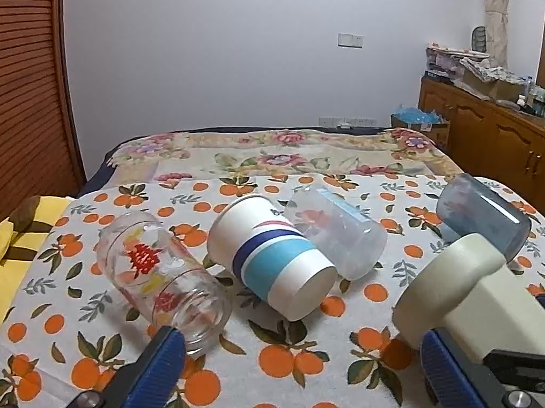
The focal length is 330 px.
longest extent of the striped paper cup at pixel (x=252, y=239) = 0.100 m
